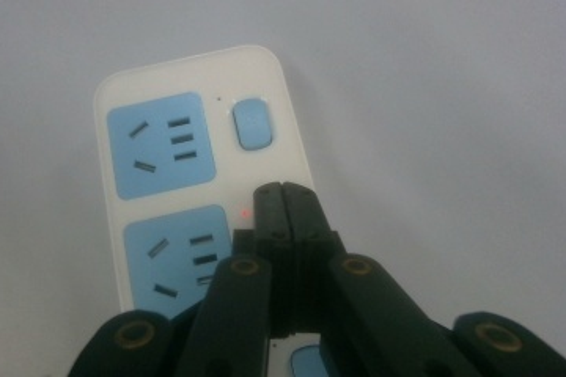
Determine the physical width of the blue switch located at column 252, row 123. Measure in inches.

Approx. 0.4 inches

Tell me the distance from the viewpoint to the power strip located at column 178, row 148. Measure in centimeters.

Approx. 11.8 centimeters

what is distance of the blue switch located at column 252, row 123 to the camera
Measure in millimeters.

Approx. 117 millimeters

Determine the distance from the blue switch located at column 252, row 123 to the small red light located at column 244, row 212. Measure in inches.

Approx. 1.2 inches

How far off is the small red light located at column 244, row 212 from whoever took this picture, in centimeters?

Approx. 11.2 centimeters

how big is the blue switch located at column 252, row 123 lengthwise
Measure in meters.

Approx. 0.018 meters

